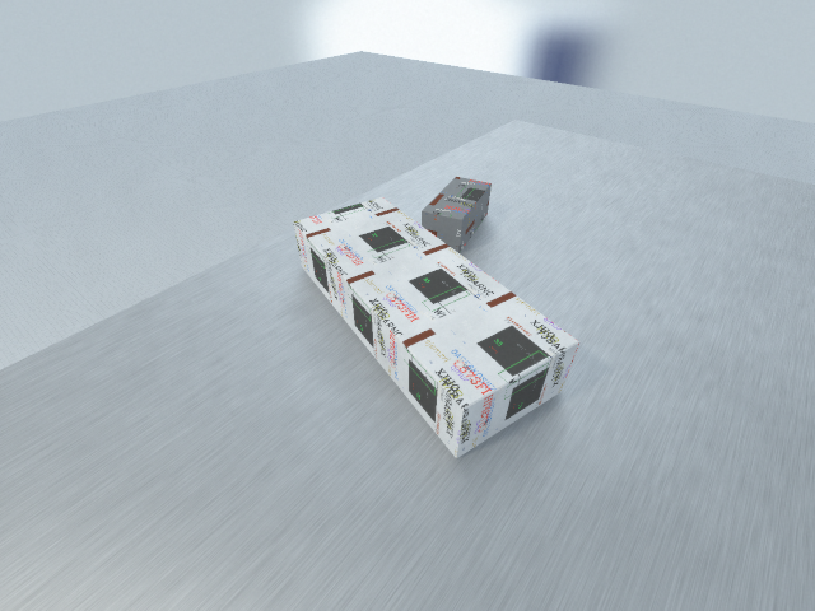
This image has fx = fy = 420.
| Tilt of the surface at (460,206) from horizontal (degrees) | 0 deg |
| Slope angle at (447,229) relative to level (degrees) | 90 deg |
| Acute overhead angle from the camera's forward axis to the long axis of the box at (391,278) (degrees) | 33 deg |
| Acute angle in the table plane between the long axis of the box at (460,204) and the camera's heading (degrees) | 26 deg |
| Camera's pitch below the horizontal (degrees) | 40 deg |
